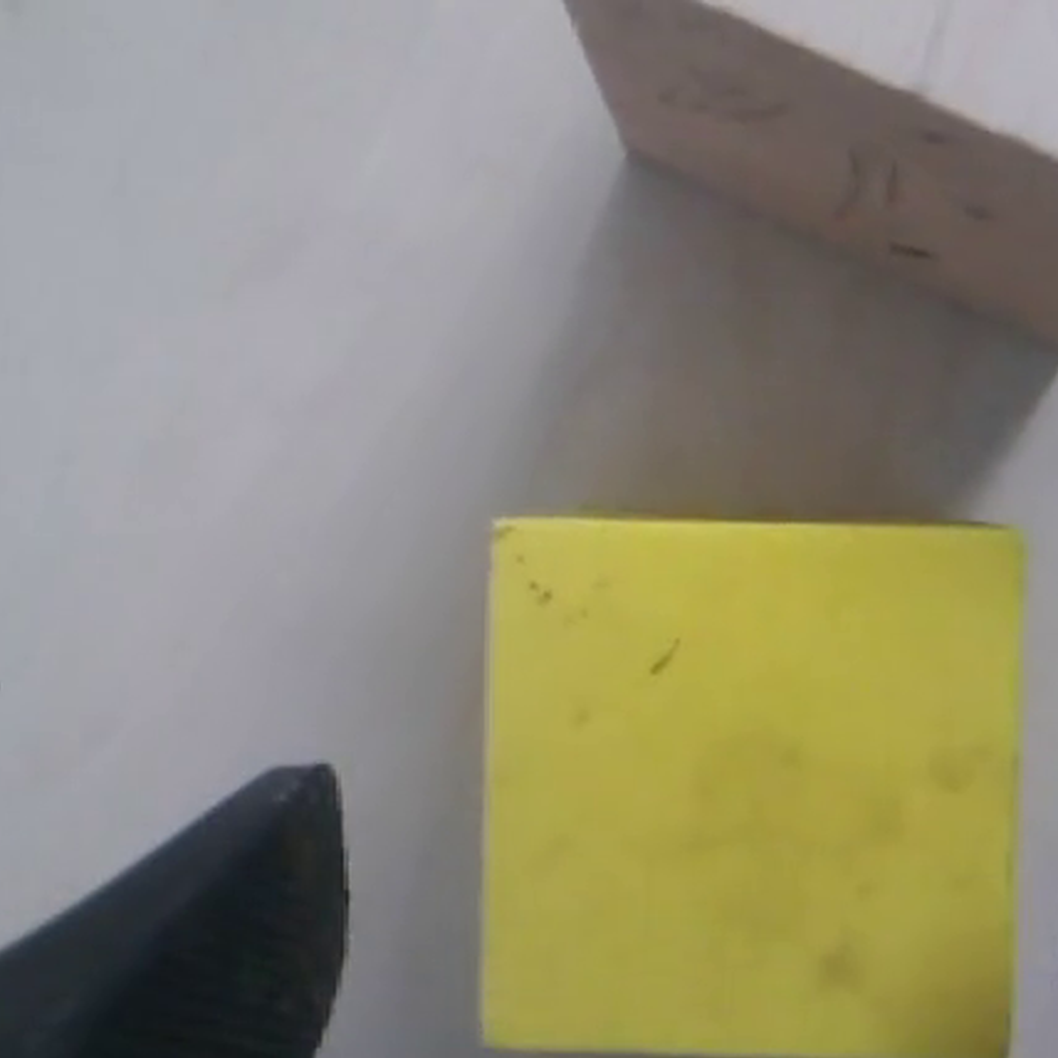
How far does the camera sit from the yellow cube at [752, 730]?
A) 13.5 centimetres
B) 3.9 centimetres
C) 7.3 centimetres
A
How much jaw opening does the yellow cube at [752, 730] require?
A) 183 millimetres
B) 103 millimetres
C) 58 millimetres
C
